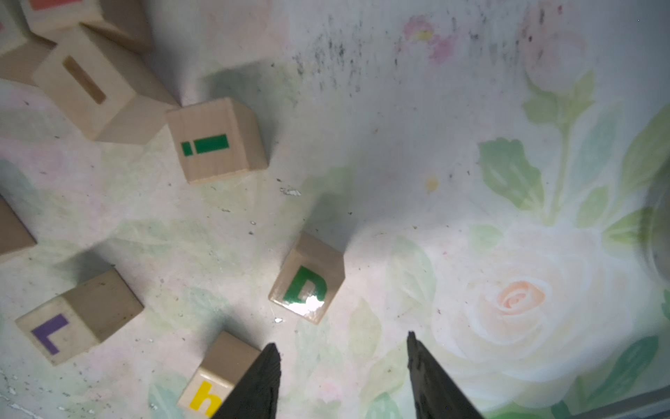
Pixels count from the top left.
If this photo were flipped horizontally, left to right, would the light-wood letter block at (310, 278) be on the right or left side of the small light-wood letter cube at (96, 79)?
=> Left.
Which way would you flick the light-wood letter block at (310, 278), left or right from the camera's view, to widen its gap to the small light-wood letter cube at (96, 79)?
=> Right.
